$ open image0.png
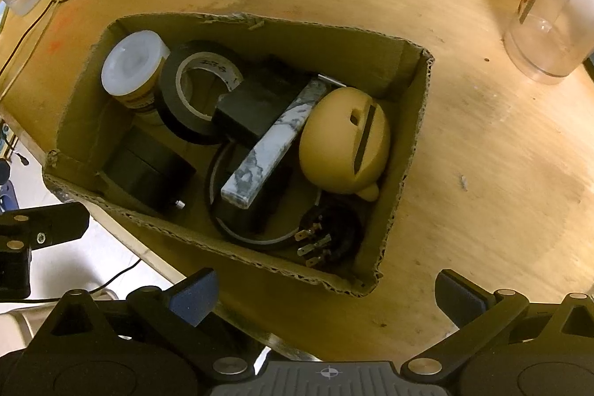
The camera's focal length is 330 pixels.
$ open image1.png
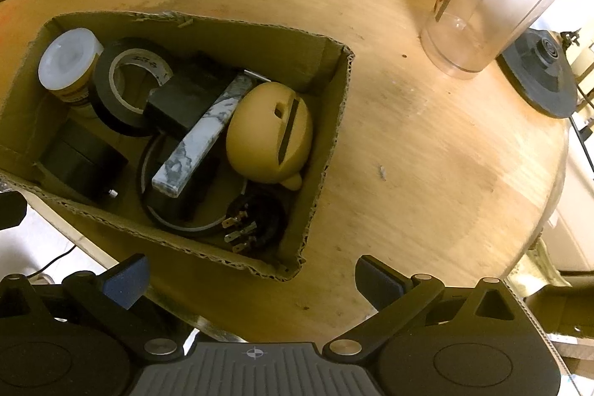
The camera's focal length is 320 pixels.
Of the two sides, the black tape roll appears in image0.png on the left.
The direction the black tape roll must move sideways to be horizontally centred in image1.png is right.
